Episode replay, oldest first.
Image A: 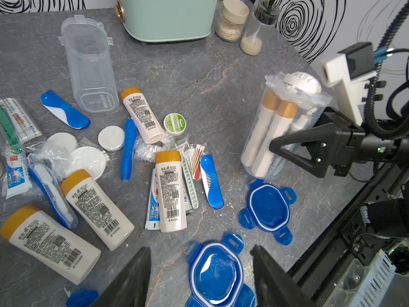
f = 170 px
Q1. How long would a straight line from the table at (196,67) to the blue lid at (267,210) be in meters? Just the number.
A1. 0.363

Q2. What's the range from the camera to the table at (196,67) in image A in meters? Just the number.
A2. 0.449

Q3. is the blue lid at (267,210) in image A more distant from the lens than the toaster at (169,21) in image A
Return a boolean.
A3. false

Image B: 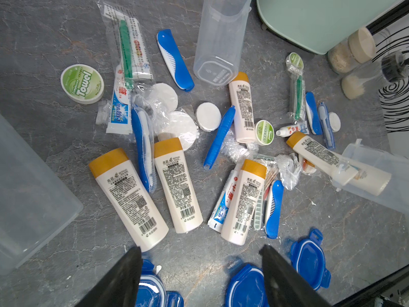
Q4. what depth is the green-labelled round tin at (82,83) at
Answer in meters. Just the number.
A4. 0.212

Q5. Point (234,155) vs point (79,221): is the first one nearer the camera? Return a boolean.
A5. false

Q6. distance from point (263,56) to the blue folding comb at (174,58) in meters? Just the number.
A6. 0.213

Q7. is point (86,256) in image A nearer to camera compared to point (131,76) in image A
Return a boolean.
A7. true

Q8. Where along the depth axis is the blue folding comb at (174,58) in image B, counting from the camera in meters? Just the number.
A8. 0.276

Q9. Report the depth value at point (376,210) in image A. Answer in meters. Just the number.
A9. 0.356

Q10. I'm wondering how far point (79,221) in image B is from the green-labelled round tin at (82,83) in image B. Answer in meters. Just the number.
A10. 0.157

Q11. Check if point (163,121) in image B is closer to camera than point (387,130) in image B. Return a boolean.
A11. true

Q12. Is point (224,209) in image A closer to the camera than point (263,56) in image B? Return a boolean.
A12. true

